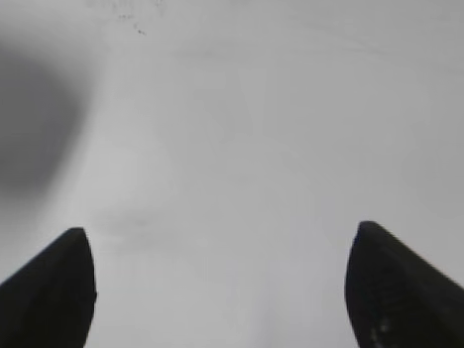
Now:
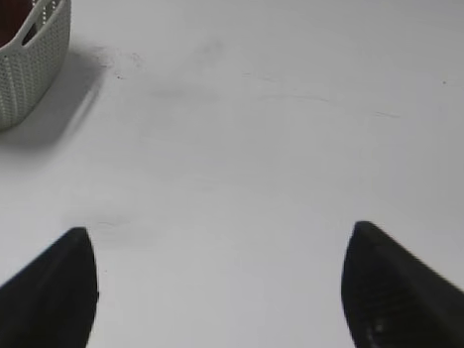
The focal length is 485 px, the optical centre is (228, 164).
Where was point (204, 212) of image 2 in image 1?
[234, 210]
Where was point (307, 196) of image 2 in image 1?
[345, 189]
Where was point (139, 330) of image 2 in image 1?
[170, 338]
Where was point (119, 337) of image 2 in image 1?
[152, 345]
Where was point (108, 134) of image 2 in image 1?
[132, 113]
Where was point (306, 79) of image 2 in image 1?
[360, 24]
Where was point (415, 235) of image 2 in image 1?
[459, 235]
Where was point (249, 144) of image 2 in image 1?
[285, 121]
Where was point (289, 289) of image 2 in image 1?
[316, 297]
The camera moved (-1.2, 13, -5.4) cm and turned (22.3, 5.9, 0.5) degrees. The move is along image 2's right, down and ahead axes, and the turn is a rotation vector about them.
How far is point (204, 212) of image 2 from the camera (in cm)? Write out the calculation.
Same point in image 1: (234, 210)
Lens distortion: small
Corrected for the turn = (234, 210) rotated by (-22.3, -5.9, -0.5) degrees = (182, 420)
Parallax in y = 420 - 212 = 208 px
Pixels from centre = 420 - 164 = 256 px
Depth = (focal length · move down - pixels from centre · move ahead) / parallax = (485 · 13 - 256 · (-5.4)) / 208 = (6305 - (-1382.4)) / 208 = 7687.4 / 208 = 37.0 cm
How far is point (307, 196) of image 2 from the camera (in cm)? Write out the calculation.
Same point in image 1: (345, 189)
Lens distortion: small
Corrected for the turn = (345, 189) rotated by (-22.3, -5.9, -0.5) degrees = (303, 389)
Parallax in y = 389 - 196 = 193 px
Pixels from centre = 389 - 164 = 225 px
Depth = (focal length · move down - pixels from centre · move ahead) / parallax = (485 · 13 - 225 · (-5.4)) / 193 = (6305 - (-1215)) / 193 = 7520 / 193 = 39.0 cm
